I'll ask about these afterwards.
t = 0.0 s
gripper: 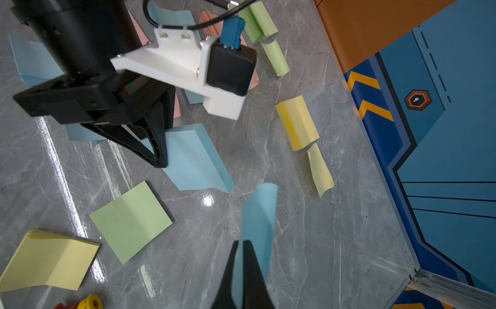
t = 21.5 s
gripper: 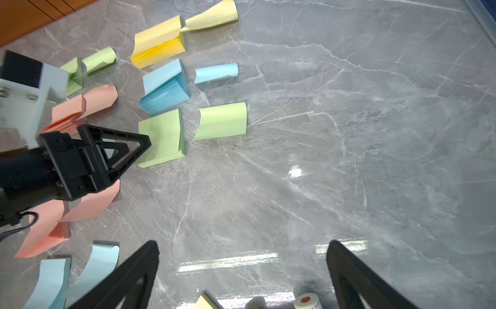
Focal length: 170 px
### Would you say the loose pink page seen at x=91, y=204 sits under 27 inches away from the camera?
yes

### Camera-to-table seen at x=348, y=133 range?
8.9 inches

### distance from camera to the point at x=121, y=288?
2.7 inches

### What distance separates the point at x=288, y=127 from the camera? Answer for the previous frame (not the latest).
14.7 inches

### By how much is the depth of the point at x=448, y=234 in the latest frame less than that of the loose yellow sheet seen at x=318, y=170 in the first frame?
8.4 inches

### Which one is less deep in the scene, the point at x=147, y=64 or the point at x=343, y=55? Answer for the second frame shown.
the point at x=343, y=55

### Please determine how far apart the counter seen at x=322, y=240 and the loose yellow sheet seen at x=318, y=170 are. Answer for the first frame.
5.5 inches

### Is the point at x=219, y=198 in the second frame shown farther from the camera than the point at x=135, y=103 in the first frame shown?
yes

